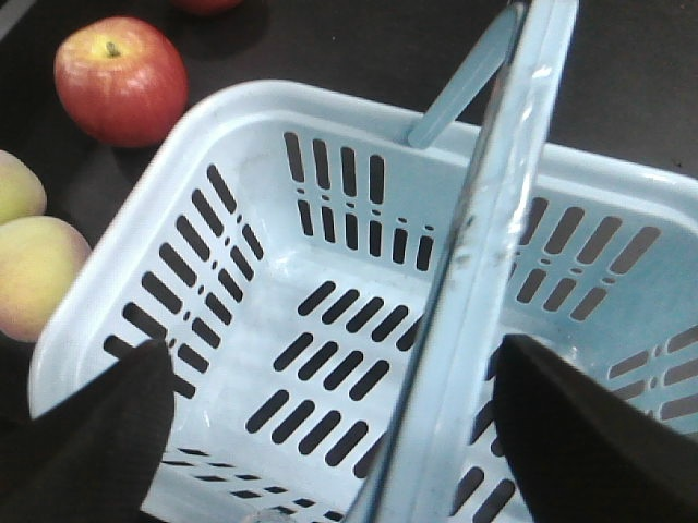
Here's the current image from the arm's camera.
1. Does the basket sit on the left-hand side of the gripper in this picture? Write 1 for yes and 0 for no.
1
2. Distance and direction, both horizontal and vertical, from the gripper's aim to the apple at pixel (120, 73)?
152 millimetres left; 37 millimetres up.
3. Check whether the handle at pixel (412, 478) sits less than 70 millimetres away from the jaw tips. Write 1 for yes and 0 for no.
1
